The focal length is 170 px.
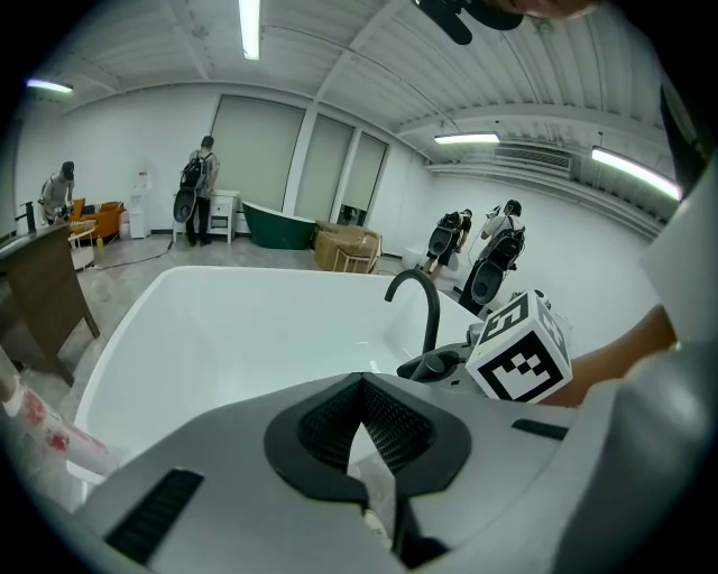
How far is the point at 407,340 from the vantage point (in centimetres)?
115.5

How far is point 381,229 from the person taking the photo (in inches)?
158.29

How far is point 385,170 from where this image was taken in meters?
3.280

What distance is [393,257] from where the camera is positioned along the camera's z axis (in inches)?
179.28

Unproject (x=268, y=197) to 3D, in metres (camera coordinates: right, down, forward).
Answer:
(-1.694, -1.695, 2.760)

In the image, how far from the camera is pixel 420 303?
1.177 metres

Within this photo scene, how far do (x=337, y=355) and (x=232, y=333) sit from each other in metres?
0.611

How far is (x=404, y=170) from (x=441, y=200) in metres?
1.153

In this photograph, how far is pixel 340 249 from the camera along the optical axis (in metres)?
2.144

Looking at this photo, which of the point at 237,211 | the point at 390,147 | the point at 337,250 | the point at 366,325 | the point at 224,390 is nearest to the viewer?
the point at 224,390

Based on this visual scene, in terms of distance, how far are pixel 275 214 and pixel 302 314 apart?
2.140 metres

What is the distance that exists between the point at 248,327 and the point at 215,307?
0.598 ft

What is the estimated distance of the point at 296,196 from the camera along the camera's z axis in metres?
2.913

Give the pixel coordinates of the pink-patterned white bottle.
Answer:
[31,416]

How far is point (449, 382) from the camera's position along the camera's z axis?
0.155 metres

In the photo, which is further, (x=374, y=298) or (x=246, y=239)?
(x=246, y=239)

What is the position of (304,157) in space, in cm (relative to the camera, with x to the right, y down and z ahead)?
(-98.4, -237.6, 256.8)
